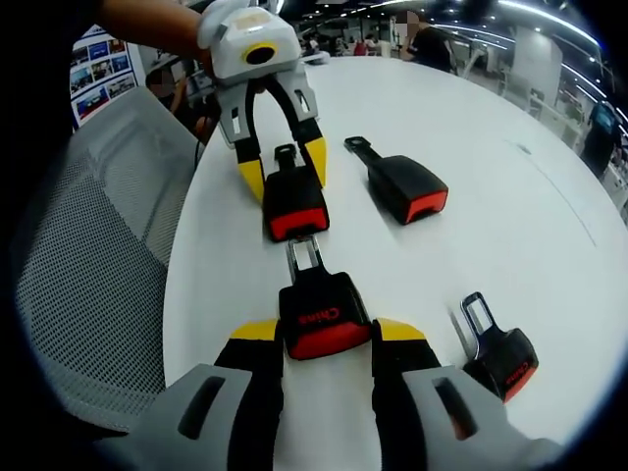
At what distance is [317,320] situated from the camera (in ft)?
0.355

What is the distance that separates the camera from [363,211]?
0.186m

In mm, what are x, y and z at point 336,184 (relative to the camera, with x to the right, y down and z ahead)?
(16, -50, 212)

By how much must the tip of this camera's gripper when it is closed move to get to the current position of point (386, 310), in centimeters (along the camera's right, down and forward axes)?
(4.0, -0.9, 0.3)

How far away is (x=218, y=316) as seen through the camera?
135 mm

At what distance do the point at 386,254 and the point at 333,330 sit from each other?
0.254 ft

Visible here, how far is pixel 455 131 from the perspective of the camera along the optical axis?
11.34 inches

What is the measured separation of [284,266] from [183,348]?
0.110 m

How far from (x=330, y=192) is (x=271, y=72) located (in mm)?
137

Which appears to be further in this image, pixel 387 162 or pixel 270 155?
pixel 270 155

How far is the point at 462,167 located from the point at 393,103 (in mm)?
260

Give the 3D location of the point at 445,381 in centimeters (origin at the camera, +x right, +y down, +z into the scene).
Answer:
(4.3, 5.1, 4.7)

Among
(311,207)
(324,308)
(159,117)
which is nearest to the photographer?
(324,308)

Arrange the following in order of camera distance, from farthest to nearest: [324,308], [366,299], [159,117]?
[159,117], [366,299], [324,308]

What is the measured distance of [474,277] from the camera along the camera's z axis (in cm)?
13.2

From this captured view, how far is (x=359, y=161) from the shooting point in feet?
0.775

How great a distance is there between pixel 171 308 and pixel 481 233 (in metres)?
0.293

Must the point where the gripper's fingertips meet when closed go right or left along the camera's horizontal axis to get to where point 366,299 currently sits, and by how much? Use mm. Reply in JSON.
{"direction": "right", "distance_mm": 27}

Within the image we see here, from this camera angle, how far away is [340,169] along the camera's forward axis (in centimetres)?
23.0

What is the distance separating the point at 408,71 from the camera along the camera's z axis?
0.753 m

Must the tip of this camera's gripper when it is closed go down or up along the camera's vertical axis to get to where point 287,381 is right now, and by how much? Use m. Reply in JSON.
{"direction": "down", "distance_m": 0.031}

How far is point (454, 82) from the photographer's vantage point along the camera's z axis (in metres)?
0.647

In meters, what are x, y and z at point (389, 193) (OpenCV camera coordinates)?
(0.060, -0.034, 0.173)

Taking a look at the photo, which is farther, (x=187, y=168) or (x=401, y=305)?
(x=187, y=168)

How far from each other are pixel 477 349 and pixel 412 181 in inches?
5.66

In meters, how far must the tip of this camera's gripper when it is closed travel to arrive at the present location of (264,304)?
0.048
